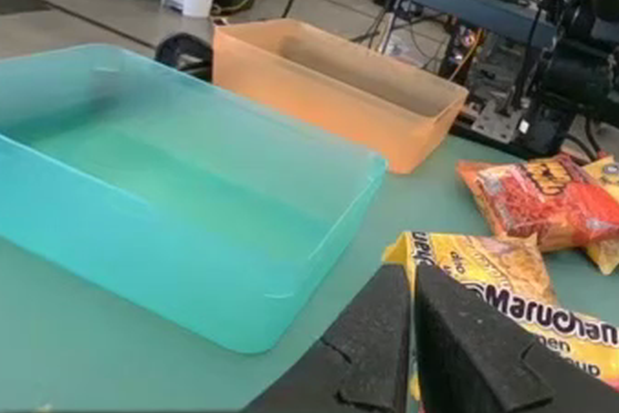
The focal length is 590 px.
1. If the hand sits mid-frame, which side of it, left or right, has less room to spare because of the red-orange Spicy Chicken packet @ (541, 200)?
Right.
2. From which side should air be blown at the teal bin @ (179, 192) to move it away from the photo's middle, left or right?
Right.
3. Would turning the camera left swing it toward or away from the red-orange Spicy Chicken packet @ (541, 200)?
Away from.
